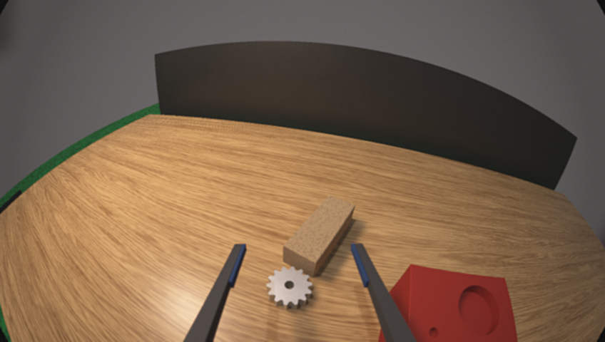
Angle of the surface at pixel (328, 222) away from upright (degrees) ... 90
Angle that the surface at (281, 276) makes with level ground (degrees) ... 0
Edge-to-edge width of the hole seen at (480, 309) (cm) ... 5.1
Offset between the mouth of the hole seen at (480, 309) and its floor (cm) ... 1.1
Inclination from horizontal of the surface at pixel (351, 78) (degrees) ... 90
